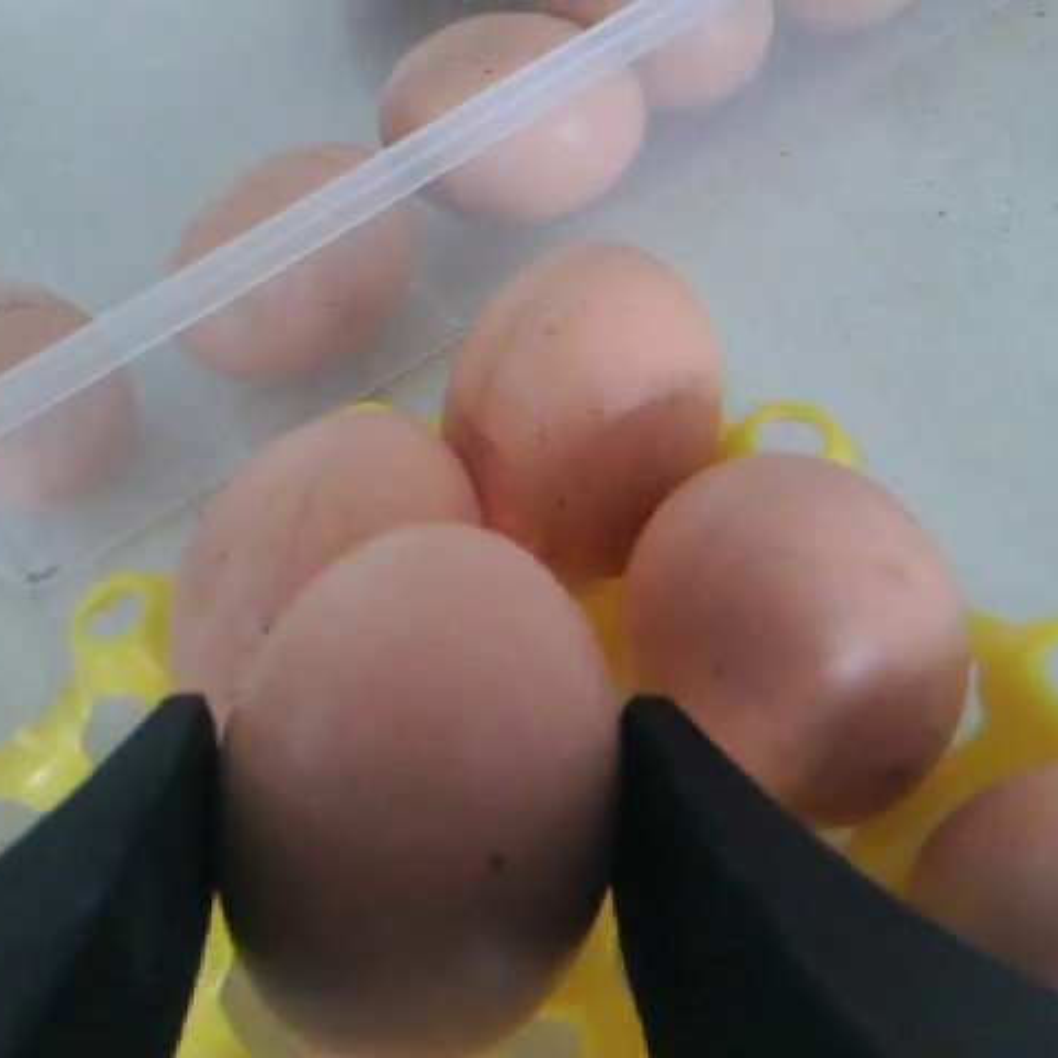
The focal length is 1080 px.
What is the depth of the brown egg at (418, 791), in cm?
10.5
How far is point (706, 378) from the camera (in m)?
0.158
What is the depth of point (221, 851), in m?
0.107
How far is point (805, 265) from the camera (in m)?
0.236
